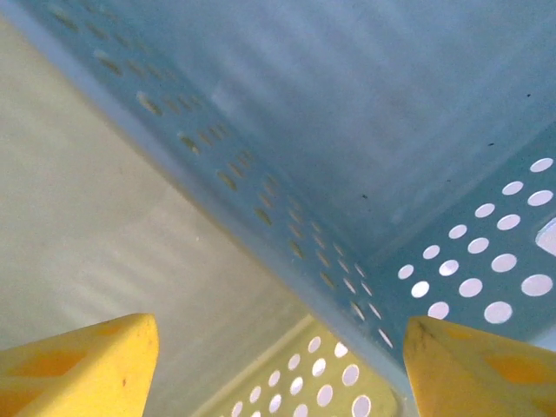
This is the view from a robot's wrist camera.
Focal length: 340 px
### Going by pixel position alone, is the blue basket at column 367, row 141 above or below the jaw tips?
Above

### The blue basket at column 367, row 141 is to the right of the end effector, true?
Yes

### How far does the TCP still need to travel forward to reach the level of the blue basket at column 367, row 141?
Approx. 9.4 centimeters

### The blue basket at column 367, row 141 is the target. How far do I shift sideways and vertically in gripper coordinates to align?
Right by 4.2 centimeters, up by 2.7 centimeters

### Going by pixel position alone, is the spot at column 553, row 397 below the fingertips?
Yes

